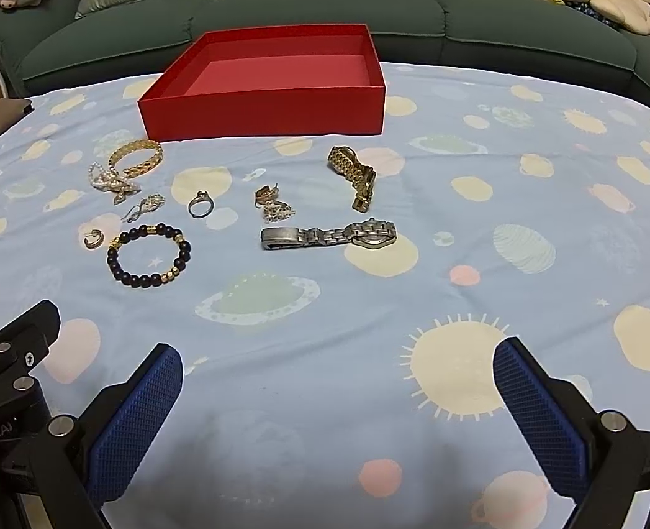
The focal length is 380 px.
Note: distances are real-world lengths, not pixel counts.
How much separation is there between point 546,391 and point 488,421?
0.358 ft

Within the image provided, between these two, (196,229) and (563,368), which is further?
(196,229)

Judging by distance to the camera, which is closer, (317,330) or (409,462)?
(409,462)

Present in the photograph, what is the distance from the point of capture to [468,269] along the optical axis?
0.770 ft

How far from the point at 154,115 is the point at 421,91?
0.302 m

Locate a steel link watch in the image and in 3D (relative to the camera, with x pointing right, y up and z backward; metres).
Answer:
(329, 235), at (0.003, 0.020, -0.258)

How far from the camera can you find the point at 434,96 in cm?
40.1

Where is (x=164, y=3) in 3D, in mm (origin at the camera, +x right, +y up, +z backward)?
(-531, 828, -946)

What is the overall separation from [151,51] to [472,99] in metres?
0.931

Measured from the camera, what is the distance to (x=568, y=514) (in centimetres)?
12.9

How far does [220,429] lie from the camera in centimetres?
17.4

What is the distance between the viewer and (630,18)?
0.826 meters

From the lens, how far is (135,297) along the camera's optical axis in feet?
0.746

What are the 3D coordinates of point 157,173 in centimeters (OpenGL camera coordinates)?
(-15.3, 8.1, -31.8)

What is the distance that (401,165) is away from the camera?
0.311 meters

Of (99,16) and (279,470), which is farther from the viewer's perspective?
(99,16)

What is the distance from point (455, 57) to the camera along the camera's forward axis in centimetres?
89.3

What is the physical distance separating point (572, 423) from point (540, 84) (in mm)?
540
